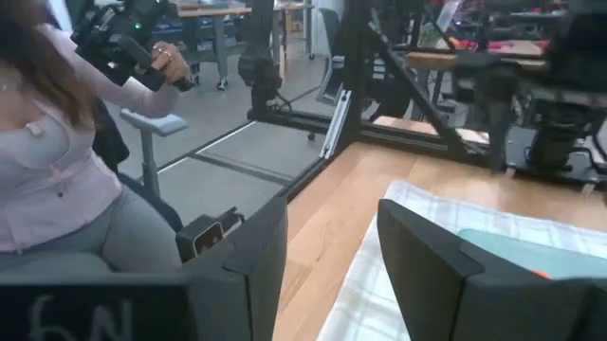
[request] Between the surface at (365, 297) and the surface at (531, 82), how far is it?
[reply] Approximately 0.247 m.
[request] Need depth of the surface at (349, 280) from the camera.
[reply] Depth: 0.326 m.
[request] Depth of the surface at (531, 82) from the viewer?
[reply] About 0.253 m from the camera.
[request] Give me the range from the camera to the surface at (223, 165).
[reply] Approximately 2.390 m.
